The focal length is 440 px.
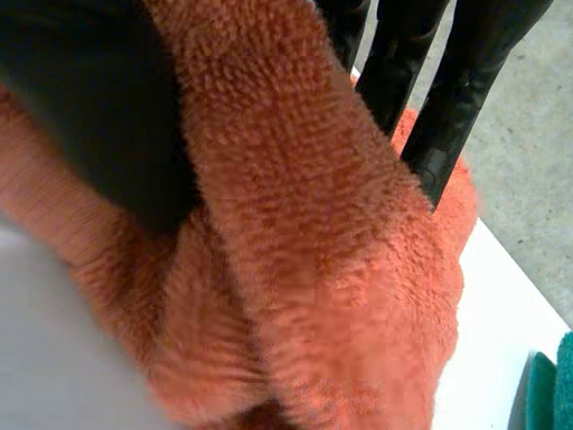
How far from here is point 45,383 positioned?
9.4cm

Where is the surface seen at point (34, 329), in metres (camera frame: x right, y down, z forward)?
(-0.057, 0.026, 0.098)

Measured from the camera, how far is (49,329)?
0.330 ft

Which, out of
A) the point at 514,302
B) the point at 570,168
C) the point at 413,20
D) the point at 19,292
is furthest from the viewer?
the point at 570,168

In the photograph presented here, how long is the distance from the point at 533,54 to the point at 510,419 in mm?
398

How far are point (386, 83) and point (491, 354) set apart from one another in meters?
0.206

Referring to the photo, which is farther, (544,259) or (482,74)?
(544,259)

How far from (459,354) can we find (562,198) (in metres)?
0.326

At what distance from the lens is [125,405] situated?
10.2 cm

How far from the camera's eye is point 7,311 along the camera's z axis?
0.316 ft

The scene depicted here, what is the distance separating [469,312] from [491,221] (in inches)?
10.31

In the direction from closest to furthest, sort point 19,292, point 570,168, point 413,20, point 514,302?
point 19,292, point 413,20, point 514,302, point 570,168

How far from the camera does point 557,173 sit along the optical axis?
47.4 cm

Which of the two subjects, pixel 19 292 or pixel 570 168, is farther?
pixel 570 168

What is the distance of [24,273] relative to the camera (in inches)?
4.09

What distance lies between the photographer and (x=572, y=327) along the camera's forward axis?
19.03 inches

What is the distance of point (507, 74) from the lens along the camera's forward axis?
48.8cm

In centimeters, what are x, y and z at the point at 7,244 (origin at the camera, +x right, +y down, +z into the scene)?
(-6.8, 0.7, 10.4)

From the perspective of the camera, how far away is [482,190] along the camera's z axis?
1.688 ft

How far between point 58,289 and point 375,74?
106mm

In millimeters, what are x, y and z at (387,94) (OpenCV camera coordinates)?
(30, -36, 134)

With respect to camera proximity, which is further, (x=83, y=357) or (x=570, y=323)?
(x=570, y=323)
